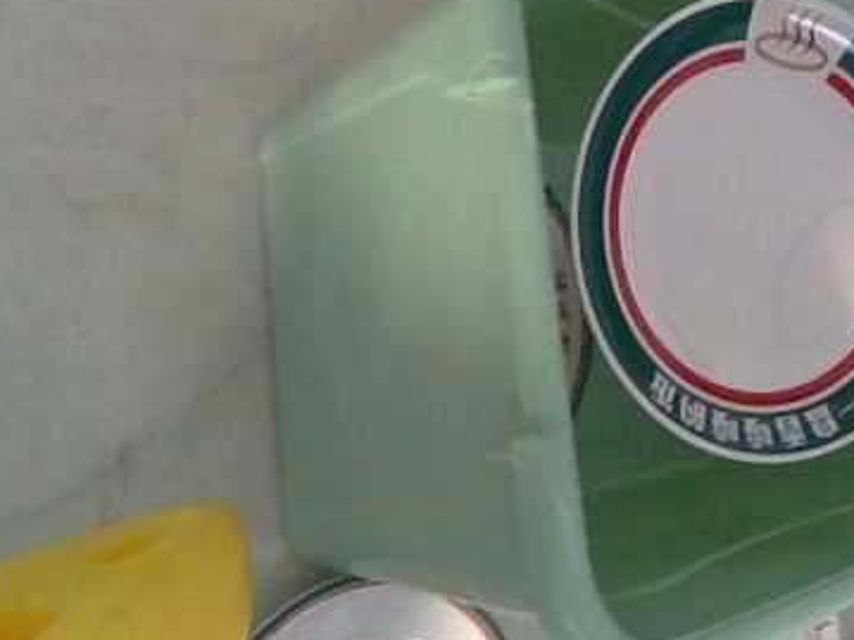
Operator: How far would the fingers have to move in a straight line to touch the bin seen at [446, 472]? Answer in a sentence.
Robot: Measured from the fingertips, the bin is 216 mm away.
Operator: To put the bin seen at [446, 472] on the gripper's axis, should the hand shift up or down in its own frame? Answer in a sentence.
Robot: To aim directly at the bin seen at [446, 472], the end effector must shift, in its own frame, down.
